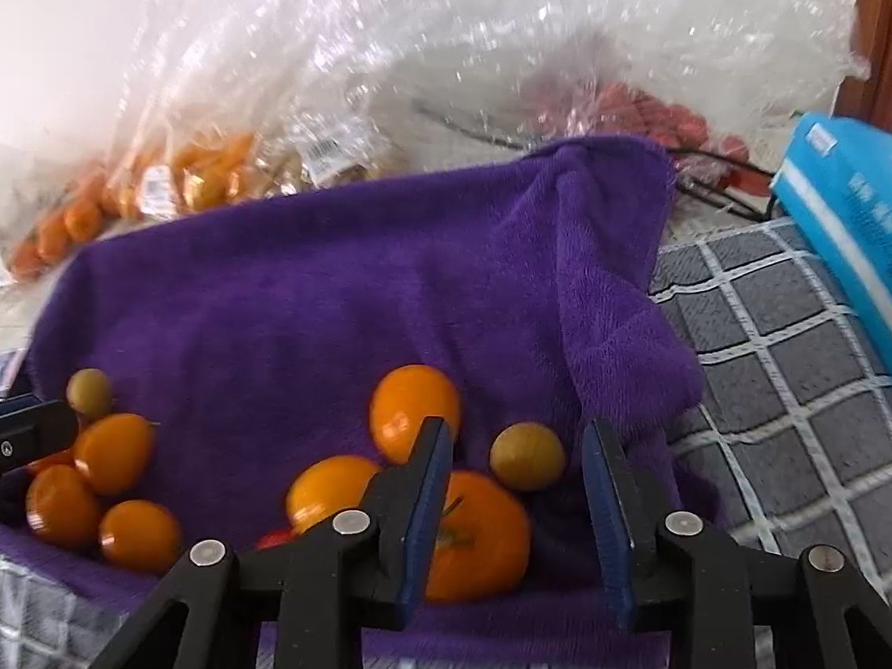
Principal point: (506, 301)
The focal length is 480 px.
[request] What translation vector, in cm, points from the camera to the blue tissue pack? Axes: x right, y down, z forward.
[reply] (15.9, -5.2, 18.0)
